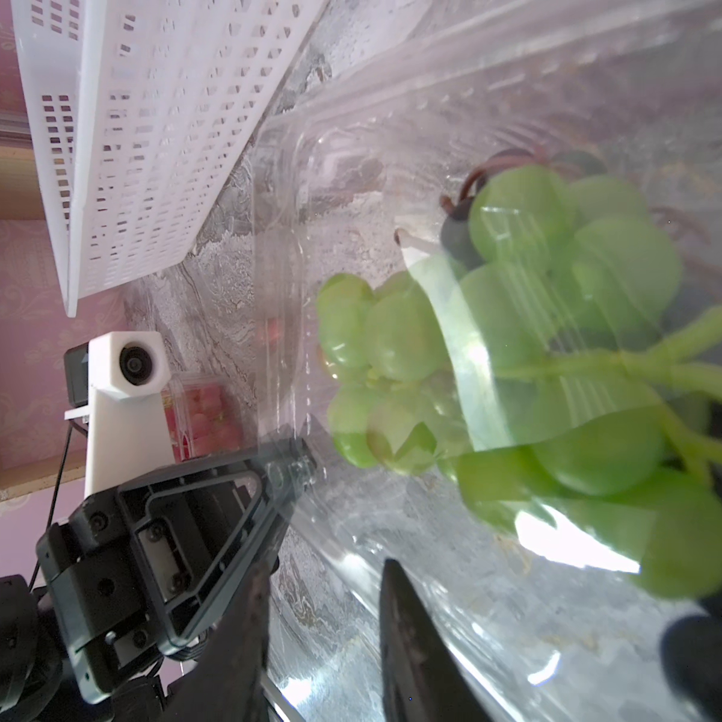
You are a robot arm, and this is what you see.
**Question:** Robot, how far forward along the tool axis is the white basket at pixel [172, 86] from your fingertips (cm)? Return JSON.
**Answer:** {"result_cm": 14.2}

**Question:** I need the approach-axis distance from the fingertips to the container at pixel [589, 103]. Measure in cm. Return JSON.
**Answer:** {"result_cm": 6.7}

**Question:** camera image wise should i go up or down to be aiming at the white basket at pixel [172, 86]
Return JSON.
**Answer:** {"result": "up"}

